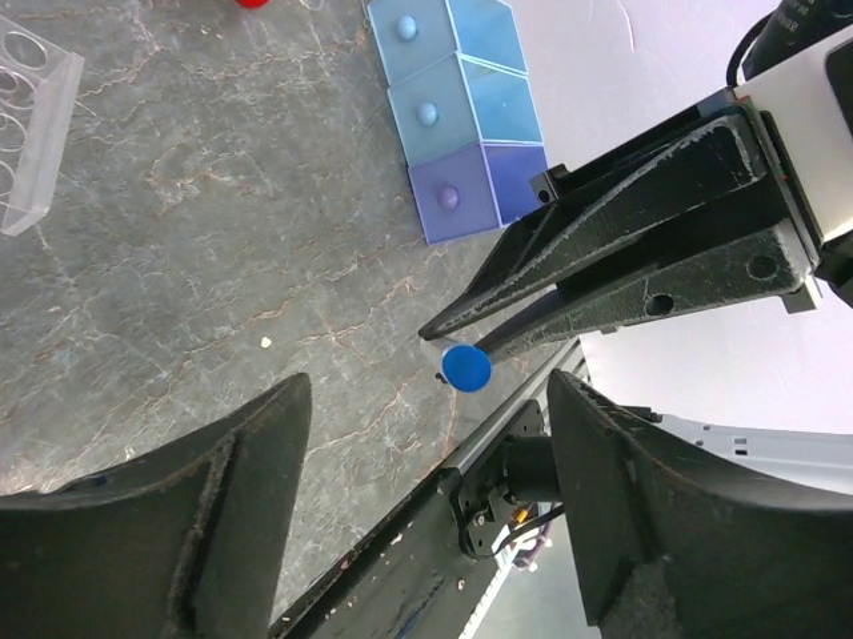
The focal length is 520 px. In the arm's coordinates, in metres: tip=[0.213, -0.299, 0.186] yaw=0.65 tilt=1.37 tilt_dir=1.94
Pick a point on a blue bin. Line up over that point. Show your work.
Blue bin: pixel (419, 32)
Spot straight below the gripper: (428, 386)
Error right in the picture: about 0.145 m
Error up in the picture: about 0.348 m
Picture right, in the arm's axes = (cos(yaw), sin(yaw)) = (cos(0.65), sin(0.65)) = (0.796, 0.605)
Picture up, in the arm's axes = (-sin(yaw), cos(yaw)) = (-0.605, 0.796)
Move = error right * picture right + error up * picture up = 0.145 * (0.796, 0.605) + 0.348 * (-0.605, 0.796) = (-0.095, 0.365) m
Target = tip + move = (0.213, -0.299) + (-0.095, 0.365) = (0.118, 0.066) m
Distance to move = sqrt((-0.095)^2 + 0.365^2) = 0.377 m
Already lined up (within 0.02 m)? 0.377 >= 0.02, so no
